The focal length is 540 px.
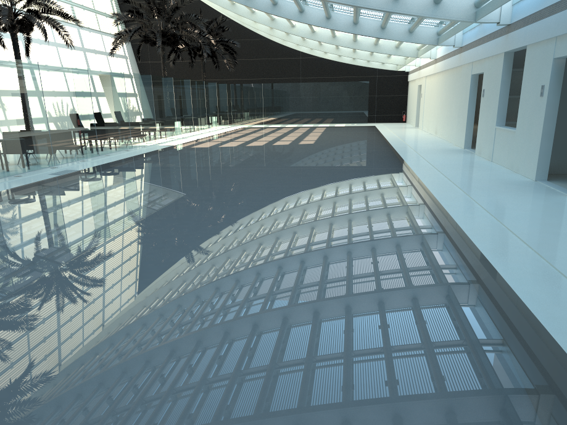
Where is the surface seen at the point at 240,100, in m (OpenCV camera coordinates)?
(-2.88, -7.41, 38.34)

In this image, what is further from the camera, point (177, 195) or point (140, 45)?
point (140, 45)

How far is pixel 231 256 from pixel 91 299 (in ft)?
5.82

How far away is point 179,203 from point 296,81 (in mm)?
30770

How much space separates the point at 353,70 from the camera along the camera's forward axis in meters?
38.4

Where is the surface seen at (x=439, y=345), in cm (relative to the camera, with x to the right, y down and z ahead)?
(112, 94, 376)

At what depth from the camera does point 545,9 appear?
1135 centimetres

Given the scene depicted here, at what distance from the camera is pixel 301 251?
6.33 metres

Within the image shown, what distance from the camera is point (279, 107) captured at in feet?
125

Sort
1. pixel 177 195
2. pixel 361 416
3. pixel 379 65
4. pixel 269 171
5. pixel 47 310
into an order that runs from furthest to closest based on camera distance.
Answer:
pixel 379 65
pixel 269 171
pixel 177 195
pixel 47 310
pixel 361 416

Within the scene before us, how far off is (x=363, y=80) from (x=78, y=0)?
18.1m

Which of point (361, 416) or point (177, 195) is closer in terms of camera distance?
point (361, 416)

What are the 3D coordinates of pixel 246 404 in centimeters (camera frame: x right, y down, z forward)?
(-22, 111, 301)

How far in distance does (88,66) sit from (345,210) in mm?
27828

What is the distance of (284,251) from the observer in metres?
6.32

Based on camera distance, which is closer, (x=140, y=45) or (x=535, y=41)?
(x=535, y=41)

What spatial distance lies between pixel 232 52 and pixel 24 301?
3342 cm

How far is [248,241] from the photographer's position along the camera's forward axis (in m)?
6.84

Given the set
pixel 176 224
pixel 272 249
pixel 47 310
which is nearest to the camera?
pixel 47 310

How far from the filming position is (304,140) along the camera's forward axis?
24.3m

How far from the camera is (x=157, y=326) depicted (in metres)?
4.18

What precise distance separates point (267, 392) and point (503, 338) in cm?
186

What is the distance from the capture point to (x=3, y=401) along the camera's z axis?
308cm
